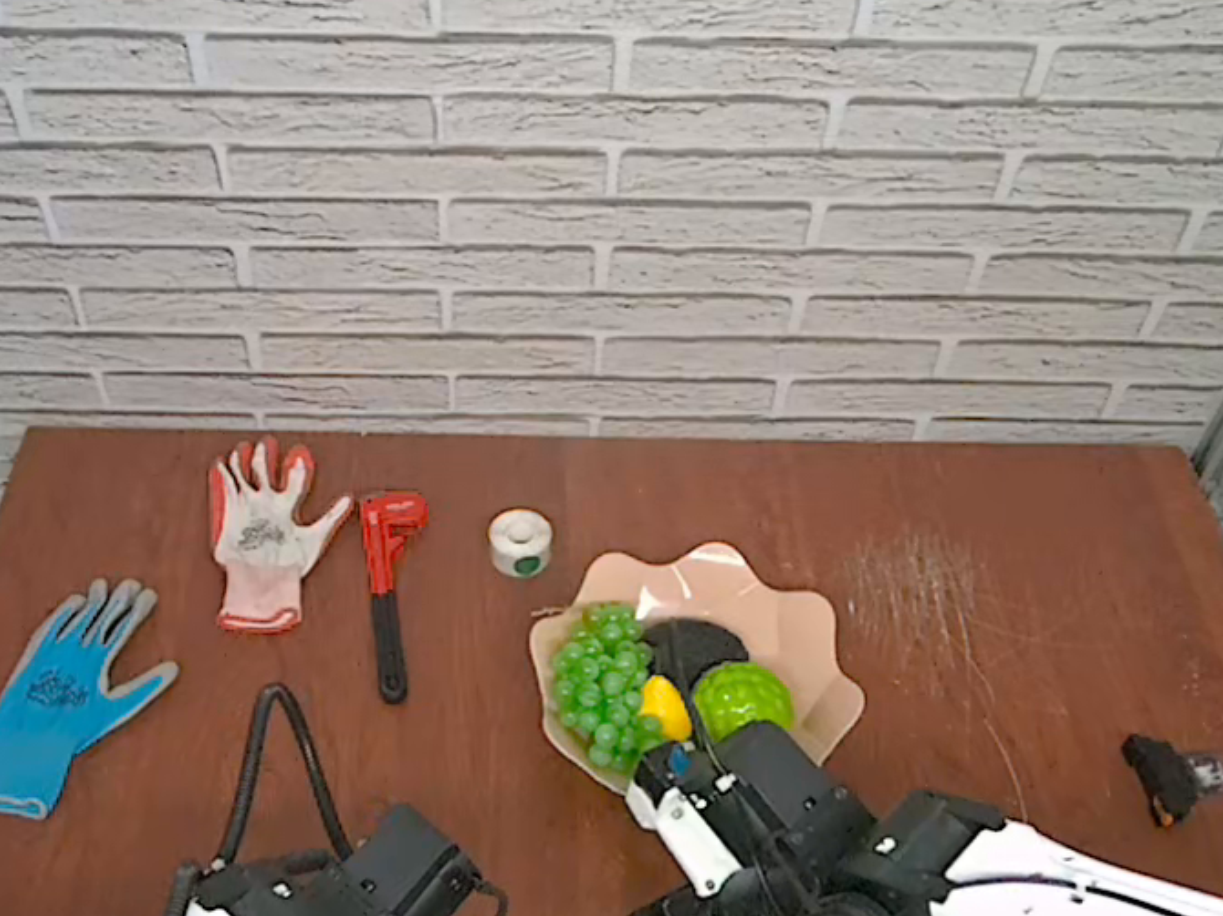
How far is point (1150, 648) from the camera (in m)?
1.117
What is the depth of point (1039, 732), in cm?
106.0
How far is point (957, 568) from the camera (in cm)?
116.8
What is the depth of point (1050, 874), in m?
0.576
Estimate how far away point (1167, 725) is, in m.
1.066
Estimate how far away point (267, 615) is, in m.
1.104
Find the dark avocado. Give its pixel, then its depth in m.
(687, 648), 1.031 m
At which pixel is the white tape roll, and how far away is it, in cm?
(522, 541), 114.9 cm
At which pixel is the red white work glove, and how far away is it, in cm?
(267, 535), 116.1 cm
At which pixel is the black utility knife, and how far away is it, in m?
(1170, 780), 1.015 m
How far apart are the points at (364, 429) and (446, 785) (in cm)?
39.8
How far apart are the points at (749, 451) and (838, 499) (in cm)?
9.9
